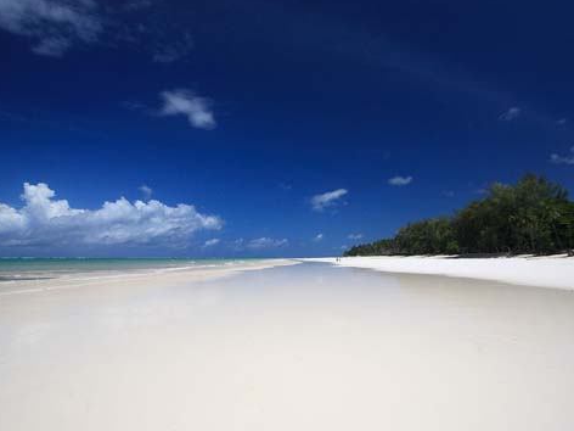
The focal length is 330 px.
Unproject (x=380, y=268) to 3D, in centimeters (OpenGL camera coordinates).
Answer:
(1141, -648, -3975)

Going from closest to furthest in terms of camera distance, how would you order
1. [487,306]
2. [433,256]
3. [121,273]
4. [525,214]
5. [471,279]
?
1. [487,306]
2. [471,279]
3. [121,273]
4. [525,214]
5. [433,256]

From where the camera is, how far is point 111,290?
15.7m

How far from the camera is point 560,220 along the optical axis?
143 ft

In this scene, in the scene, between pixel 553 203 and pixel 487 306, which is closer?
pixel 487 306

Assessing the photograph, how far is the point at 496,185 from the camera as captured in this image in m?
52.9

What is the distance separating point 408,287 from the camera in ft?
49.4

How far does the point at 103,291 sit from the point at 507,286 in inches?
726

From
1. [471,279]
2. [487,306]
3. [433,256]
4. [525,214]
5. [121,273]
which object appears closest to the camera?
[487,306]

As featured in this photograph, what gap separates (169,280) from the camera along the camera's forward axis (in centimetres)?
2174

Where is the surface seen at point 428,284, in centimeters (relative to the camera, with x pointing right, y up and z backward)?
(746, -362, -1694)

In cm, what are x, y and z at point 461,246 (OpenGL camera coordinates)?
(3477, -619, -6380)

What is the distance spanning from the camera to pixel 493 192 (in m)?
53.2

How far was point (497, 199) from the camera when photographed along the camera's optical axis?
51749 millimetres

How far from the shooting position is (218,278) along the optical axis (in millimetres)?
23379

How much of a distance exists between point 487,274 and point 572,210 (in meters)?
33.7

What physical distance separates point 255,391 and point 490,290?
42.9 ft

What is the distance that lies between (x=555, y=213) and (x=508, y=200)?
284 inches

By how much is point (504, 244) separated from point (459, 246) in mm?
9915

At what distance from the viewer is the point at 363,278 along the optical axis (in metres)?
23.0

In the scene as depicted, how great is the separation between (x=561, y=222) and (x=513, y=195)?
7879mm

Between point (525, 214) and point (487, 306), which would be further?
point (525, 214)

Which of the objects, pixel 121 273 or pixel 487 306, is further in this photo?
pixel 121 273
